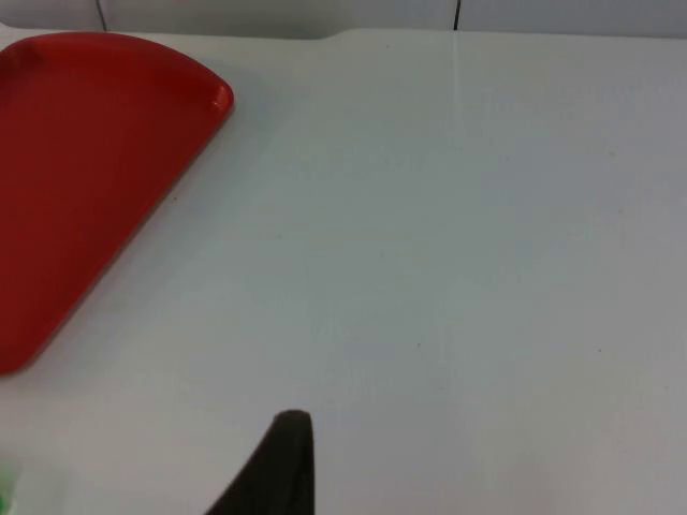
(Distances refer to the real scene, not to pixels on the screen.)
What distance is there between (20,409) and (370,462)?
0.749 ft

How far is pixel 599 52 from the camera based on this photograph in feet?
2.27

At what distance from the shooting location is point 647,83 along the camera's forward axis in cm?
65.6

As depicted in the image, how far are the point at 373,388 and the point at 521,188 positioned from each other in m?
0.24

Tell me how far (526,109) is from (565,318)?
24.7 cm

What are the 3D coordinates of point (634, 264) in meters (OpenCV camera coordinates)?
(0.223, -0.009, 0.504)

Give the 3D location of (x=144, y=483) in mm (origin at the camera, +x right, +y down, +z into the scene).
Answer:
(-118, 124, 395)

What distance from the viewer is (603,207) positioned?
21.42 inches

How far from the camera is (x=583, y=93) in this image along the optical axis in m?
0.65

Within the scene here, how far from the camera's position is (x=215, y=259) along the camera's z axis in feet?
1.67

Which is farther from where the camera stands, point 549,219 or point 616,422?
point 549,219

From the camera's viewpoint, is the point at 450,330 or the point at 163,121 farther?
the point at 163,121

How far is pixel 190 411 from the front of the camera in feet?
1.40

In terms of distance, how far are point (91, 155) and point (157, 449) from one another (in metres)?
0.30

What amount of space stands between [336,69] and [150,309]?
1.100ft

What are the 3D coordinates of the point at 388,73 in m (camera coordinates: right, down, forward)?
(0.047, -0.207, 0.669)

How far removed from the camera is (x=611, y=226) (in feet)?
1.74

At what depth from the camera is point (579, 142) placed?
598mm

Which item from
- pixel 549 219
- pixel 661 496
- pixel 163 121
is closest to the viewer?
pixel 661 496

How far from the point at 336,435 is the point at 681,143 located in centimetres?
42.2

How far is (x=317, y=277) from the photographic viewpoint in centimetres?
49.7

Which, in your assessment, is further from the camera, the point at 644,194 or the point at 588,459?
the point at 644,194

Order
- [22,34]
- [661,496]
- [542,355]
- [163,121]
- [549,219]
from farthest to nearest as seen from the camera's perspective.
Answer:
[22,34] > [163,121] > [549,219] > [542,355] > [661,496]
